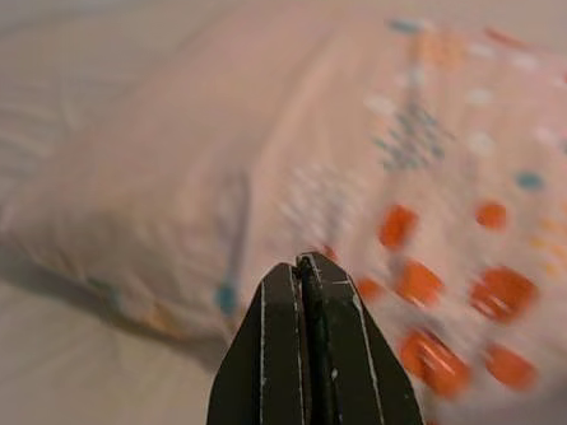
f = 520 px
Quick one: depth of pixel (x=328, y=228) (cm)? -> 33
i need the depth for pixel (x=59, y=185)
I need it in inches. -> 16
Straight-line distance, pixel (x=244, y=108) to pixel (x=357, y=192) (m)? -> 0.11
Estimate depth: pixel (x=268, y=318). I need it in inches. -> 3
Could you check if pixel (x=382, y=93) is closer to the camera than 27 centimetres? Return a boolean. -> False
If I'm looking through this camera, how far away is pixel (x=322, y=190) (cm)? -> 34
